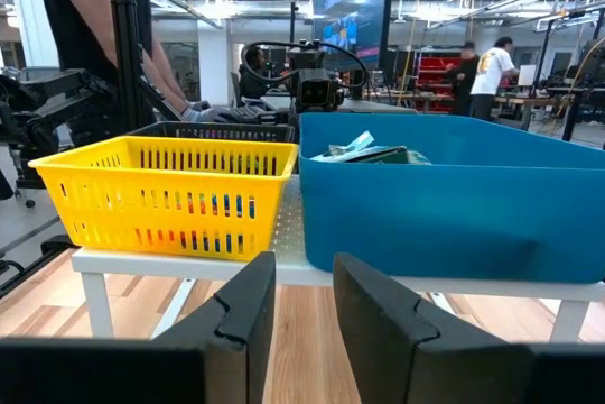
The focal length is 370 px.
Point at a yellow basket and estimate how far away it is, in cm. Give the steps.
Location: (169, 195)
Edges: (49, 192), (278, 202)
Size in pixels = sqrt((278 - 49)**2 + (202 - 192)**2) = 229 px
Actual size ~ 13.7 cm
Distance from the camera = focal length * actual size / size in pixels = 370 * 13.7 / 229 = 22.1 cm
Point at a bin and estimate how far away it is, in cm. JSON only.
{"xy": [510, 212], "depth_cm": 18.6}
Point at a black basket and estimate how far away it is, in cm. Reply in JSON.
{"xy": [166, 129], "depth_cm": 43.5}
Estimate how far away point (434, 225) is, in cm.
19.2
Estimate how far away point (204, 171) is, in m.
0.317
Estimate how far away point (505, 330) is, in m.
0.388
